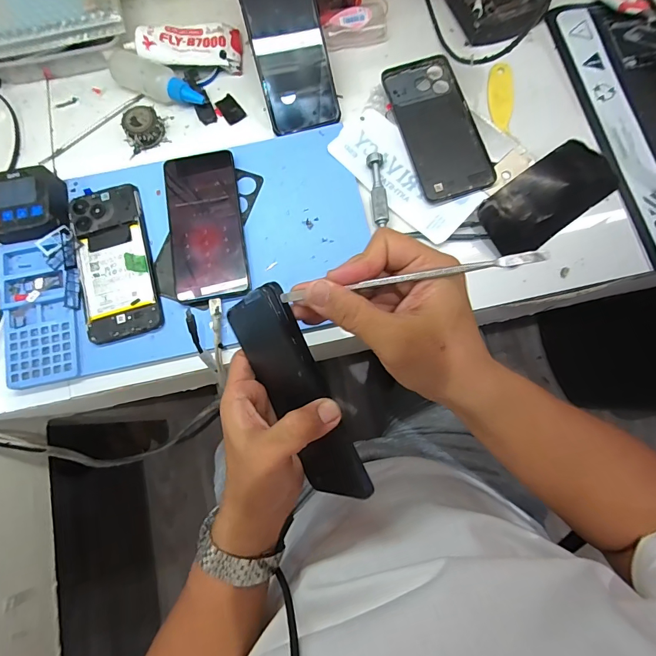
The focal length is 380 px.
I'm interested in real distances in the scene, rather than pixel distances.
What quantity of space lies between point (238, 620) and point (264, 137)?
46.0 cm

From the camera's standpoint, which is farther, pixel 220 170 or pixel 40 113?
pixel 40 113

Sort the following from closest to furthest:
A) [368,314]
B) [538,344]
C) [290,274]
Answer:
[368,314] → [290,274] → [538,344]

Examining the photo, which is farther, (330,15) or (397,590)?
(330,15)

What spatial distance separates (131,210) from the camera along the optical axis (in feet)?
1.330

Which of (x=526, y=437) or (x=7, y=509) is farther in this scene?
(x=7, y=509)

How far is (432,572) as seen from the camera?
26.3 cm

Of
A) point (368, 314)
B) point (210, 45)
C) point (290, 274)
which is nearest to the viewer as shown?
point (368, 314)

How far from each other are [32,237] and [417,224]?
0.393 meters

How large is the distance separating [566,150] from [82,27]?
542 mm

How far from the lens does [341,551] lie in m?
0.314

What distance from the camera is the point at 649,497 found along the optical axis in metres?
0.291

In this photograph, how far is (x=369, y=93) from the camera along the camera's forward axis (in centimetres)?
44.4

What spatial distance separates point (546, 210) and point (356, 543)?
1.231 feet

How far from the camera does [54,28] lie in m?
0.414

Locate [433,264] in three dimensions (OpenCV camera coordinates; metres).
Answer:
(0.066, -0.040, 0.238)

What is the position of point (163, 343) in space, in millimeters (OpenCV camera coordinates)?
(-167, 16, 386)

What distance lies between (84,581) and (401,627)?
1.128 meters

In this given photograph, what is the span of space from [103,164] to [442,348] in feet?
1.413

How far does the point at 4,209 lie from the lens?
382mm

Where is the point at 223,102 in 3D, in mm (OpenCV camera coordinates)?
(-122, -264, 447)

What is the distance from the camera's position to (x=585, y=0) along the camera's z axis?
0.483m

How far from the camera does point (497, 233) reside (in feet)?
1.299
